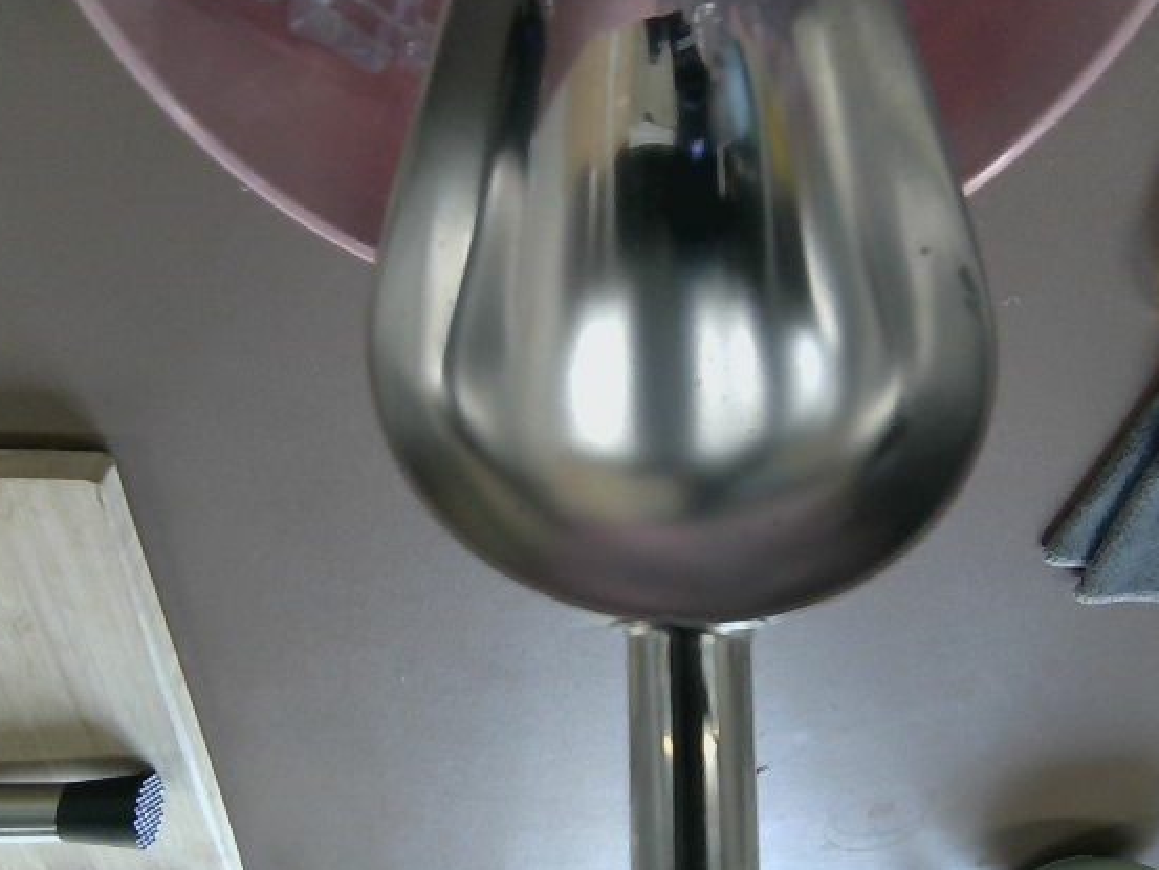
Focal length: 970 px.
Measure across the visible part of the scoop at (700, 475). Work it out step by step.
Actual span ≈ 7.2 cm
Opposite edges: (411, 475), (960, 475)
Span in the image = 960 - 411 = 549 px
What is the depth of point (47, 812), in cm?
41.1
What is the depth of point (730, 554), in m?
0.115
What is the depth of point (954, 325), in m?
0.122
